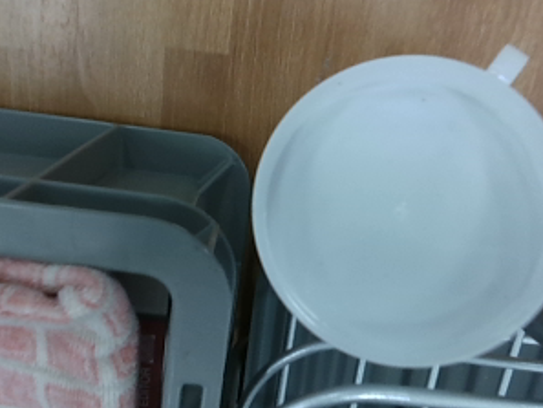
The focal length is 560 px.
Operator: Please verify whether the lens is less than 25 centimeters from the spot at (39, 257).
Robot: Yes.
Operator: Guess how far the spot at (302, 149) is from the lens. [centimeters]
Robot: 12.6 centimeters.
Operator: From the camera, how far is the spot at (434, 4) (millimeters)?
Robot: 232 millimeters.
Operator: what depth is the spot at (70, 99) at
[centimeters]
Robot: 24.7 centimeters.
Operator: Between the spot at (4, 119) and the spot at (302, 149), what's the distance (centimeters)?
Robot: 16.2 centimeters.
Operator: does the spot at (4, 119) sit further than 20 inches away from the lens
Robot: No.
